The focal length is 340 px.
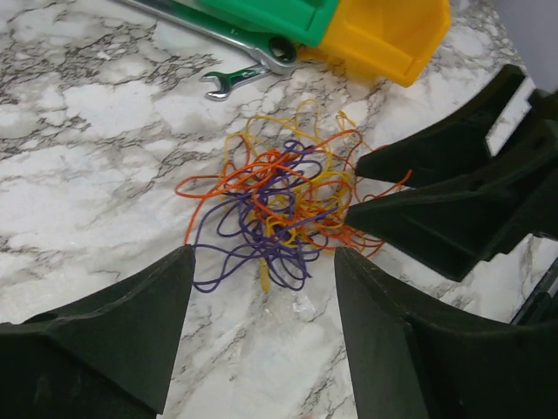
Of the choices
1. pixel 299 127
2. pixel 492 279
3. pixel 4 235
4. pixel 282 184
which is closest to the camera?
pixel 4 235

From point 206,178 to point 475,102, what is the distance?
0.649 feet

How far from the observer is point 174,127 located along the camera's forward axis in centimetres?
26.0

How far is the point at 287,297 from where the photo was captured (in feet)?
0.883

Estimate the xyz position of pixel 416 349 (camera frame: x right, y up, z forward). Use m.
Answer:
(0.026, -0.026, 0.066)

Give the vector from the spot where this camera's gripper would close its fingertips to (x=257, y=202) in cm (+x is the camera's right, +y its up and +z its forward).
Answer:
(-1.1, 2.7, 10.7)

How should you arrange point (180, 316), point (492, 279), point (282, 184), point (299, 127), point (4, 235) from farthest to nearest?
1. point (492, 279)
2. point (299, 127)
3. point (282, 184)
4. point (4, 235)
5. point (180, 316)

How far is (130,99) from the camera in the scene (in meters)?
0.249

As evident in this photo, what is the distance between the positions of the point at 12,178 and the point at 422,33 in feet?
1.226

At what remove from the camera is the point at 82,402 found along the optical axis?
68mm

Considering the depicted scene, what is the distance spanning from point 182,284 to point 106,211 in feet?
0.415

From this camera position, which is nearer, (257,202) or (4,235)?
(4,235)

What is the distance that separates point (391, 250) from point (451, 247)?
0.125 metres

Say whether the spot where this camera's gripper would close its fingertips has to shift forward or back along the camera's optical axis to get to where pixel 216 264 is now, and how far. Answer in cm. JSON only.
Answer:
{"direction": "forward", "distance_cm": 10.1}

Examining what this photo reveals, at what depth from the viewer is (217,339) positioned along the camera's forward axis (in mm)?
237

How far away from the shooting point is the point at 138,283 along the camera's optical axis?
9.9 centimetres

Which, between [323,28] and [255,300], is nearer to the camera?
[255,300]

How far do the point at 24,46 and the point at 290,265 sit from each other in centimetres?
24.1

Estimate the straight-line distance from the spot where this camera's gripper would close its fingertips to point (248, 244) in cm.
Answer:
11.5

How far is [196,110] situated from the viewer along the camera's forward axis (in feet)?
0.893

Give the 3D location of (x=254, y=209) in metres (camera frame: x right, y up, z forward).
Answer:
(-0.021, 0.004, 0.263)

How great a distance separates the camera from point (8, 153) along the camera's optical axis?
0.677ft

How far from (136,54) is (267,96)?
4.37 inches

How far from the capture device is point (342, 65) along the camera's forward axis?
0.364 m

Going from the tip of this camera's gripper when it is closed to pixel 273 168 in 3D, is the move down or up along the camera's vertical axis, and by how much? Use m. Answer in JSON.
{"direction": "up", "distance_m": 0.054}

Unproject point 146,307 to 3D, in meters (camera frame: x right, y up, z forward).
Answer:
(-0.037, -0.026, 0.094)
